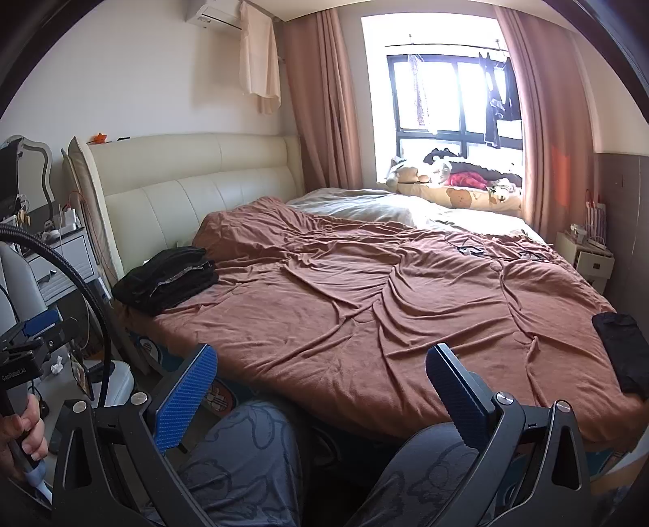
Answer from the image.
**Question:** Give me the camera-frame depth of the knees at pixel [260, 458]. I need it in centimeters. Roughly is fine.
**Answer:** Roughly 26 cm from the viewpoint.

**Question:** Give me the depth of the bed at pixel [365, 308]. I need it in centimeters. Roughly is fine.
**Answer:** Roughly 58 cm from the viewpoint.

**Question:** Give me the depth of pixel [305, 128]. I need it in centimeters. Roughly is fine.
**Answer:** Roughly 173 cm from the viewpoint.

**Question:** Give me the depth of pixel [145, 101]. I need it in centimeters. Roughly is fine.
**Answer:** Roughly 84 cm from the viewpoint.

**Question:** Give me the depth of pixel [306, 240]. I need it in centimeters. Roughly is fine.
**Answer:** Roughly 107 cm from the viewpoint.

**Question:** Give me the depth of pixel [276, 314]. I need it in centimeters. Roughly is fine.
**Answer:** Roughly 59 cm from the viewpoint.

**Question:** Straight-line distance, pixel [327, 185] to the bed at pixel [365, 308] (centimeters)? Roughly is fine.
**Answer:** Around 153 cm.

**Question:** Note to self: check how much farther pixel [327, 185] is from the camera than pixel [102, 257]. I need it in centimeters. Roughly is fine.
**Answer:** Close to 116 cm.

